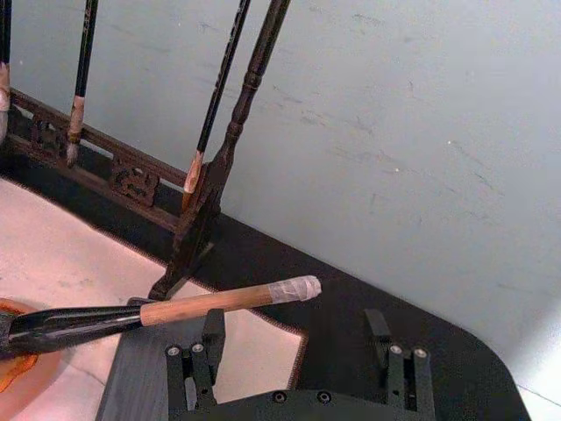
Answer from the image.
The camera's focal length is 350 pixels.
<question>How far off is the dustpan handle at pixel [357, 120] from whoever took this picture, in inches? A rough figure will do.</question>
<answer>No dustpan handle visible</answer>
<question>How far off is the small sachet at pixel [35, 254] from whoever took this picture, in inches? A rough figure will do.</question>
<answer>No small sachet in this image</answer>
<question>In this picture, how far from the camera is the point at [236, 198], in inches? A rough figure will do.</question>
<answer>About 19 inches</answer>
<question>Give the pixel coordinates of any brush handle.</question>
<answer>[228, 302]</answer>
